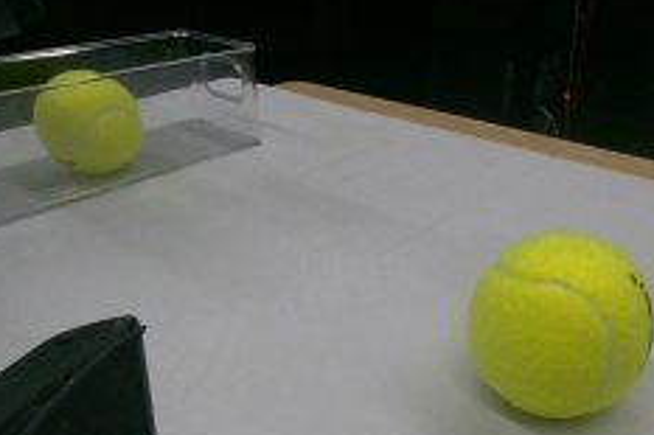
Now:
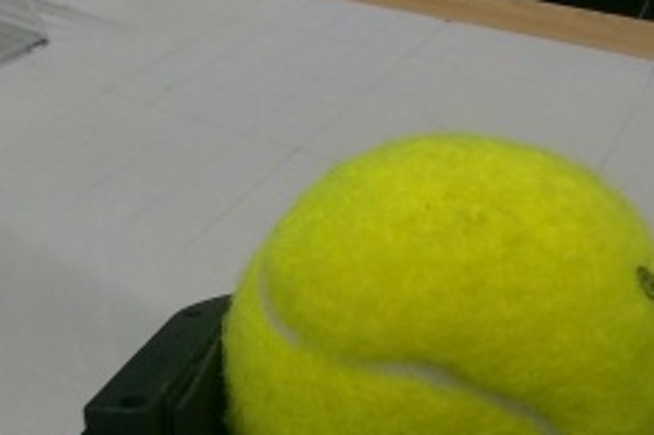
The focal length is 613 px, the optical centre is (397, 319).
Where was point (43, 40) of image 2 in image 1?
[257, 142]
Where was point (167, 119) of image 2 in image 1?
[345, 194]
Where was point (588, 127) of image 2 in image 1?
out of view
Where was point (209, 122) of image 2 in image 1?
[376, 199]
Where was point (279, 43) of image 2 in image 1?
[425, 158]
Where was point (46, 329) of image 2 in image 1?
[269, 298]
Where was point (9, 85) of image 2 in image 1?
[235, 165]
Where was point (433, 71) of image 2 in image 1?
[540, 185]
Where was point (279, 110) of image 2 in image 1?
[426, 197]
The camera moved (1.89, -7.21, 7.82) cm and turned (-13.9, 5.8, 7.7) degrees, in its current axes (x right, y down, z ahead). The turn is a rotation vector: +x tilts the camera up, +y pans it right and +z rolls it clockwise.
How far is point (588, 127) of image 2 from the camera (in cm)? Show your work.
Match in image 1: out of view, so can't triangulate
Estimated depth ~ 27.0 cm
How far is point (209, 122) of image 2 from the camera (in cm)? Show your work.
Match in image 1: (376, 199)
Lens distortion: small
With the camera's turn undone = (376, 199) rotated by (13.9, -5.8, -7.7) degrees = (281, 40)
Parallax in y = 40 - 122 = -82 px
Pixels from centre = 40 - 319 = -279 px
Depth = (focal length * move down - pixels from centre * move ahead) / parallax = (613 * (-7.21) - (-279) * 7.82) / (-82) = (-4419.73 - (-2181.78)) / (-82) = -2237.95 / (-82) = 27.3 cm
